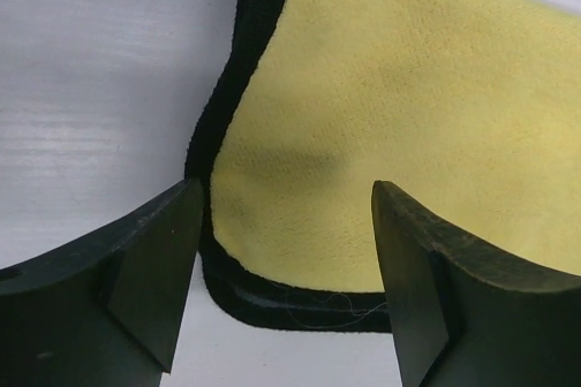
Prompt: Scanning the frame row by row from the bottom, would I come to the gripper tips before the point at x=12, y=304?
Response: no

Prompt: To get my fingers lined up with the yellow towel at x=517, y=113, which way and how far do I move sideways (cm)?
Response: 9.1 cm right

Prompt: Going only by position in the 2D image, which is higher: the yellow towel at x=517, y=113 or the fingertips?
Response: the yellow towel at x=517, y=113

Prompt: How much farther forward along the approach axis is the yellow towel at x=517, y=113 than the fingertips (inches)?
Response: approx. 1.6 in

